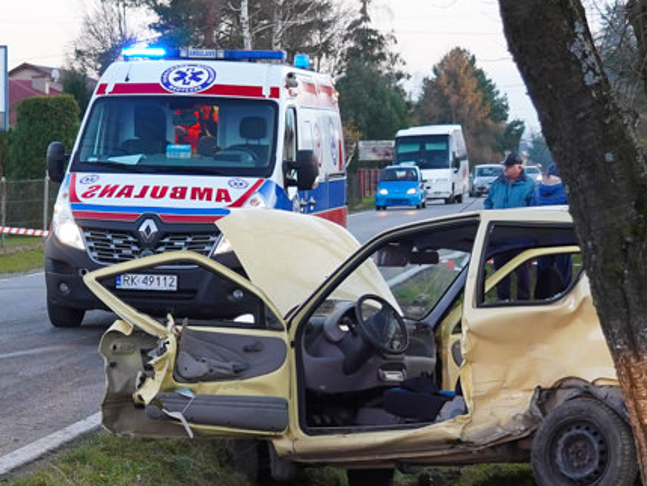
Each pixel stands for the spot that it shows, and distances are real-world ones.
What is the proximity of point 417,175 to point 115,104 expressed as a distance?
38681 millimetres

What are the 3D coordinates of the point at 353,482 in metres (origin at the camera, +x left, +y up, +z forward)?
(-0.17, -1.35, 7.65)

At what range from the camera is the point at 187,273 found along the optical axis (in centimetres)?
1163

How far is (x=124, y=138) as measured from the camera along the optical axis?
42.5 ft

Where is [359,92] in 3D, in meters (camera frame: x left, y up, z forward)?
(-1.88, 7.92, 72.32)

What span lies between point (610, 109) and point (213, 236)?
807 centimetres

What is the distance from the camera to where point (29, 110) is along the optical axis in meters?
35.9

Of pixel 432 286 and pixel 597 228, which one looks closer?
pixel 597 228

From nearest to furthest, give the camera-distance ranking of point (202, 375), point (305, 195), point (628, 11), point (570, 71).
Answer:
point (570, 71) → point (202, 375) → point (628, 11) → point (305, 195)

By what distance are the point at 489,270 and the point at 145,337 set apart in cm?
202

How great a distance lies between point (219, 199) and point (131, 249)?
90 cm

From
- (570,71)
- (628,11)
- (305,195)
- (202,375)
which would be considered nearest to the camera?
(570,71)

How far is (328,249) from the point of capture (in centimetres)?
790

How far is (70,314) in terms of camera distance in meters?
13.0

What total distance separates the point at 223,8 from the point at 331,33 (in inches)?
285

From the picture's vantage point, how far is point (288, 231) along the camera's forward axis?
7795 millimetres

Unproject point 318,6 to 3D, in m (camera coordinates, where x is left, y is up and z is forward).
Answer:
(0.19, 8.66, 50.18)

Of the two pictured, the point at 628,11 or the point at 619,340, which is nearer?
the point at 619,340

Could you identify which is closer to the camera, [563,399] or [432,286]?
[563,399]

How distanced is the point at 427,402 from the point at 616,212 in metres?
3.31

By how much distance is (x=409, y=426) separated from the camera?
270 inches

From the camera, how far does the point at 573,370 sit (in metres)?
6.91

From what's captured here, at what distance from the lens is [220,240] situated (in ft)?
38.0
